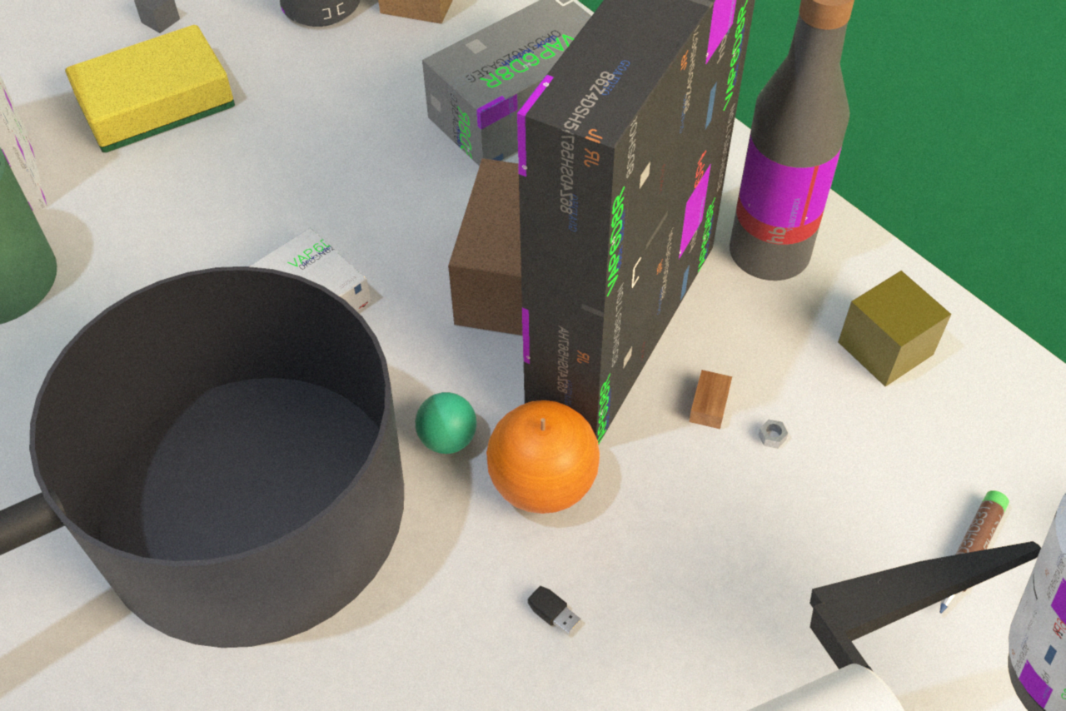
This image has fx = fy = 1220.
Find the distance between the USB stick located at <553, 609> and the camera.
In this image, the depth of the USB stick located at <553, 609> is roughly 72.1 cm.
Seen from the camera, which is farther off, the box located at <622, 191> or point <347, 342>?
In this photo, of the box located at <622, 191> and point <347, 342>, the more distant one is point <347, 342>.
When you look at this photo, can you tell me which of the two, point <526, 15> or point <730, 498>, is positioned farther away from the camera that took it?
Between point <526, 15> and point <730, 498>, the more distant from the lens is point <526, 15>.
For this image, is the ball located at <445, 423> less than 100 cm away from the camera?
yes
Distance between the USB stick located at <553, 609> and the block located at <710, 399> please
The actual distance between the USB stick located at <553, 609> and the block located at <710, 399> is close to 18.0 cm.
